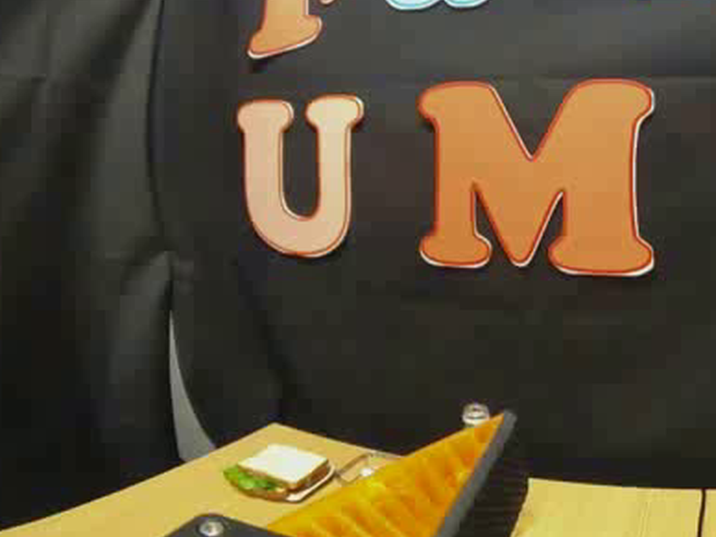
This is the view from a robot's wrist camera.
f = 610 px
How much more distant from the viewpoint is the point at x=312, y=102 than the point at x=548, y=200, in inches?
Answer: 7.8 inches
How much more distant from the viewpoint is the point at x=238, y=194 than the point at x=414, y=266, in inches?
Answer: 7.9 inches
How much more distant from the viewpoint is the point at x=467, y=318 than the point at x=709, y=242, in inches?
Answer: 8.5 inches
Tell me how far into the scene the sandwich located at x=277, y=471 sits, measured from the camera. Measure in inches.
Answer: 31.9 inches
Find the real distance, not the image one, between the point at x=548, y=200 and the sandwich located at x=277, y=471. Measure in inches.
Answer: 23.5 inches
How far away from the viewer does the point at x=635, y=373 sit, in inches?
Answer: 30.0 inches
